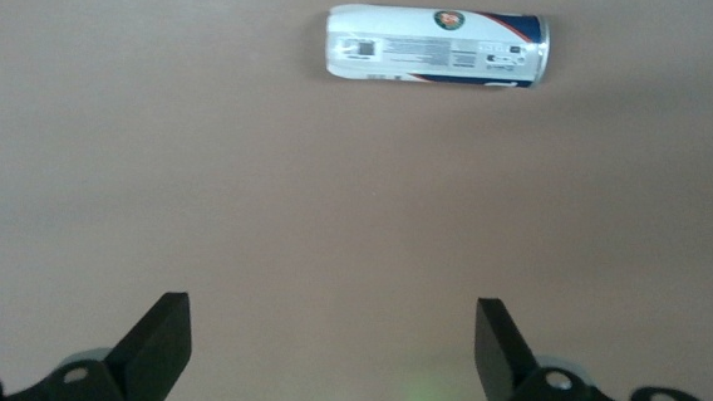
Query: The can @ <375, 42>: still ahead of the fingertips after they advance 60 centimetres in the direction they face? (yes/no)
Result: no
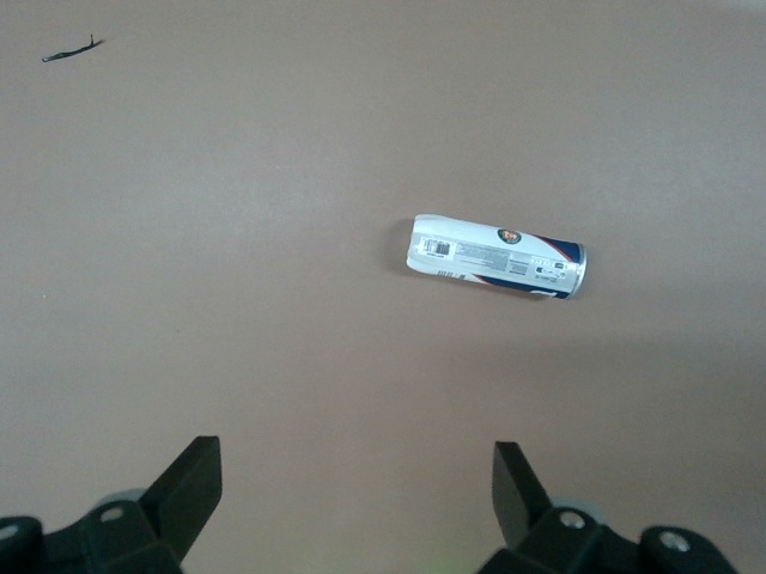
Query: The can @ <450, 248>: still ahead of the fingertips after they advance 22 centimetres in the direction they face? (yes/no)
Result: yes
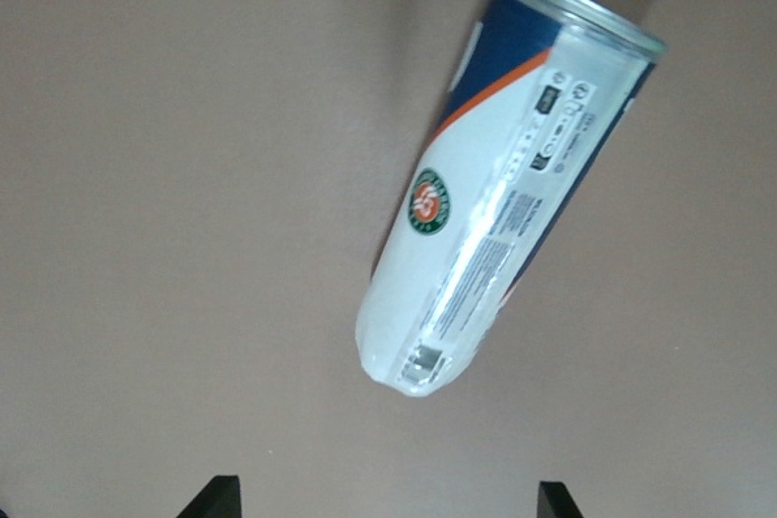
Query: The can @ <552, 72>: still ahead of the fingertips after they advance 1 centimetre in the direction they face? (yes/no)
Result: yes
